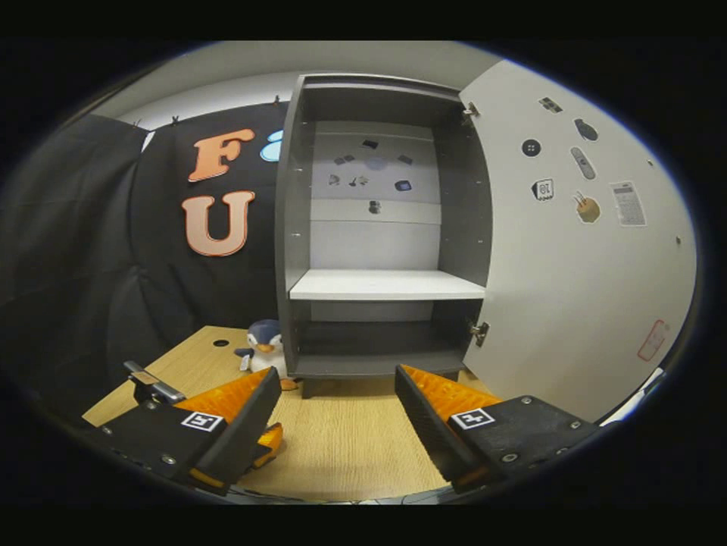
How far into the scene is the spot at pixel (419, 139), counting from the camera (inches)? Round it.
roughly 27 inches
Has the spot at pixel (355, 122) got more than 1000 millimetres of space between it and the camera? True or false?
false
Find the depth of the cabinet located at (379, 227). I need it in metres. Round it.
roughly 0.70 metres
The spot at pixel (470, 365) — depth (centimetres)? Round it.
roughly 45 centimetres
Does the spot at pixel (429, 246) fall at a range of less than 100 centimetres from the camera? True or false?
true
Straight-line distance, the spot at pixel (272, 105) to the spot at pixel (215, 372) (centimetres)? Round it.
roughly 119 centimetres
